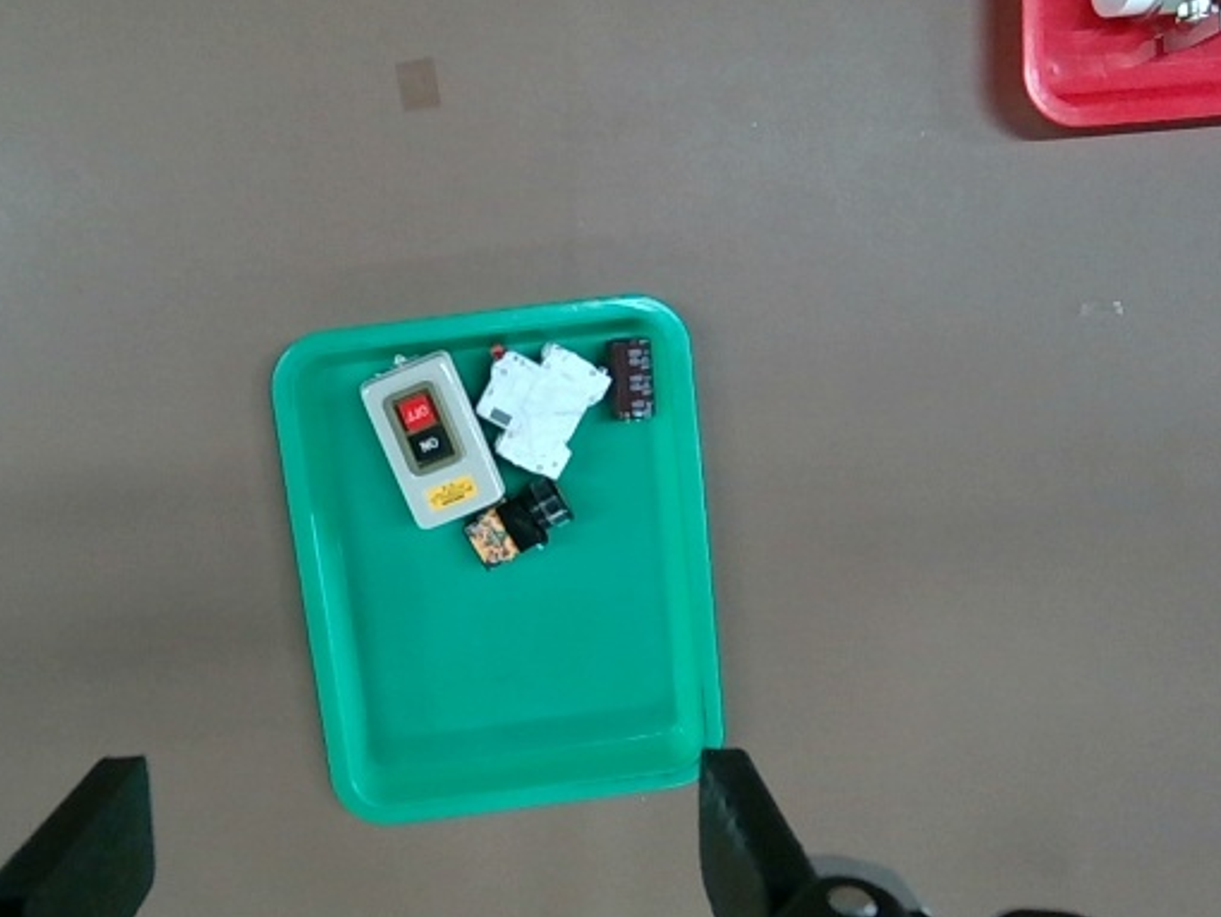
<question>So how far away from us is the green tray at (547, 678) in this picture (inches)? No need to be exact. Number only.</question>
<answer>25</answer>
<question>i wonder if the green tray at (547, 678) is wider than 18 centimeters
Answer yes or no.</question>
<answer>yes</answer>
